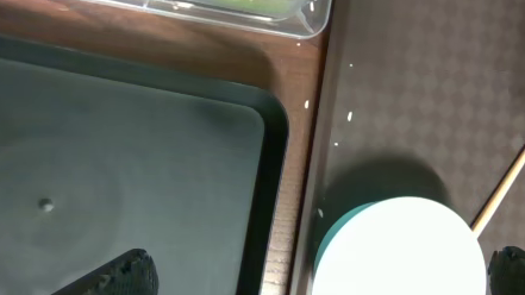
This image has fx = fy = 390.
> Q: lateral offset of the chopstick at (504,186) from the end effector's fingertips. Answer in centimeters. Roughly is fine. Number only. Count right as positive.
+15
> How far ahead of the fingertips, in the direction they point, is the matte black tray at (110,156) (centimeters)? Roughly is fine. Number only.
14
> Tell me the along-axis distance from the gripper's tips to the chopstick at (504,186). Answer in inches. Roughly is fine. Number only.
8
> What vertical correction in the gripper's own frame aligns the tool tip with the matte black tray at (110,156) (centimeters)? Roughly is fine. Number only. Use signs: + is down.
+5
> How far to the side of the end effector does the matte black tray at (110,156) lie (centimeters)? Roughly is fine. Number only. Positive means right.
-13
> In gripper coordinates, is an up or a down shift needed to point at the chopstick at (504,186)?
down
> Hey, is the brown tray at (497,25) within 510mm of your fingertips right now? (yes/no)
yes
